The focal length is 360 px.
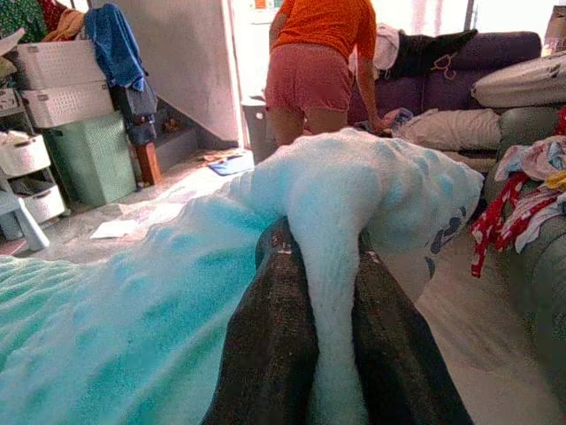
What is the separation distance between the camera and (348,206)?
7.8 cm

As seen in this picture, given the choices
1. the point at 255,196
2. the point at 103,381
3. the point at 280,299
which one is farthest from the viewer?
the point at 255,196

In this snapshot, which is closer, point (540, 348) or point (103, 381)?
point (103, 381)

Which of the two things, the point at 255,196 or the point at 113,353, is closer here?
the point at 113,353

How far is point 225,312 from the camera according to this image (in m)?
0.101

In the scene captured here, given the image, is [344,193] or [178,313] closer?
[344,193]

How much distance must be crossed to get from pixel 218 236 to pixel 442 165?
0.093 meters

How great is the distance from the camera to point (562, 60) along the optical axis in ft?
4.351

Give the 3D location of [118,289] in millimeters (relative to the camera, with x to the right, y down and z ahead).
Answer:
(-55, 26, 119)

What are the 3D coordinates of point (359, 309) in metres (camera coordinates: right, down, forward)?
(0.014, 0.018, 0.064)

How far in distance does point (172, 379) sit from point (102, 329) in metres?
0.033

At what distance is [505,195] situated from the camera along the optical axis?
3.799 feet

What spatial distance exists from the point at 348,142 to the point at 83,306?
4.13 inches

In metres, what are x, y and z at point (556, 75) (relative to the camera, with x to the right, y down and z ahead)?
(1.017, -0.505, 1.322)

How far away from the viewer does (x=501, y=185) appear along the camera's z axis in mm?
1206

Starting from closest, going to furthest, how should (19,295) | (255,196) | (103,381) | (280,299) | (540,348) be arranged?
(280,299), (103,381), (255,196), (19,295), (540,348)

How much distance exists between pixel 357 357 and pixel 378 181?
0.045 metres

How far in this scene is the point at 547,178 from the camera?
101.0 centimetres

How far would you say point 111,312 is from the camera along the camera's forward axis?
0.364ft

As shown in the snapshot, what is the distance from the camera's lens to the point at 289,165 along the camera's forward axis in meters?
0.105

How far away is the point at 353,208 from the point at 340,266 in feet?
0.051

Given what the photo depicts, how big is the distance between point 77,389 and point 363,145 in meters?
0.104

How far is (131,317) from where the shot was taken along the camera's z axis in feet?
0.341
